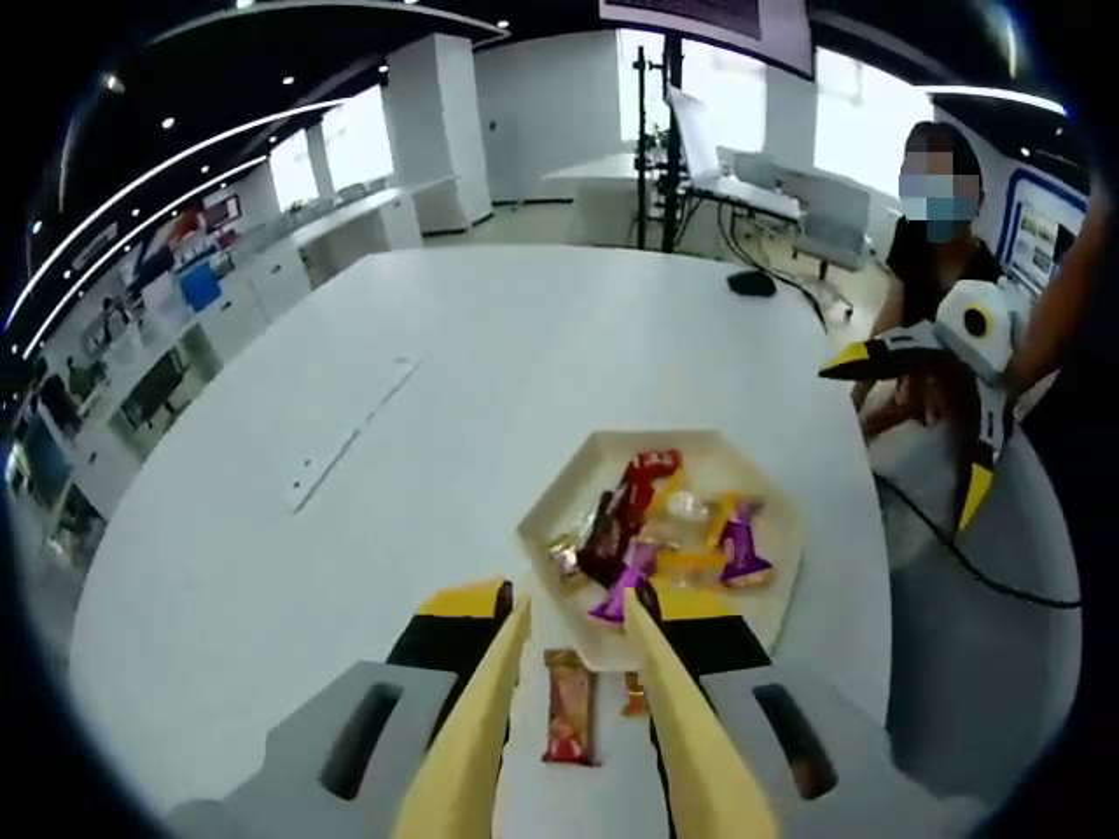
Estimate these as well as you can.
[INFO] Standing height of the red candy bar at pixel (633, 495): 3.7 cm
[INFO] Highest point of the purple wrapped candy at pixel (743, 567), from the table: 2.9 cm
